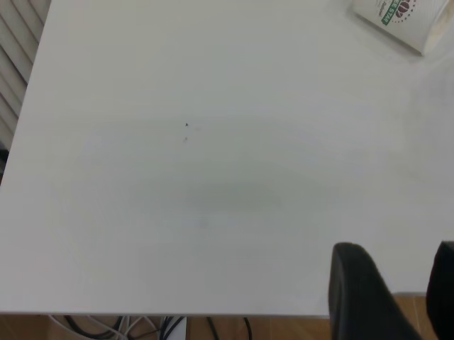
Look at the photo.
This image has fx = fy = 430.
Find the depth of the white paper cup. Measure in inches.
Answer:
Looks like 22.0 inches.
